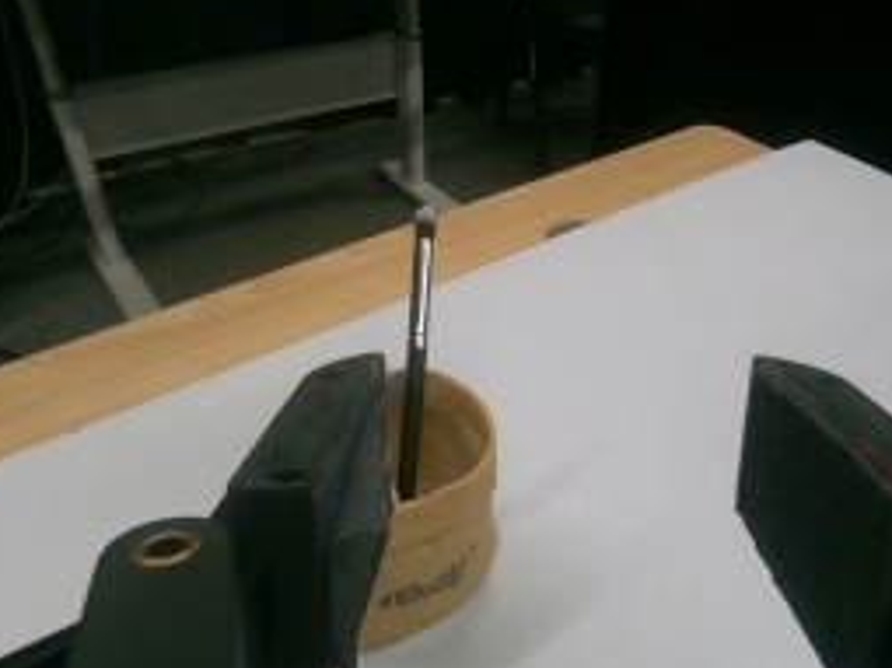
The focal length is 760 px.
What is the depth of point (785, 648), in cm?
29.5
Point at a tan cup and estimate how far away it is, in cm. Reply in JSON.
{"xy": [446, 533], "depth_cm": 25.9}
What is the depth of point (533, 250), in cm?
50.2
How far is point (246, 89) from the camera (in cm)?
161.8
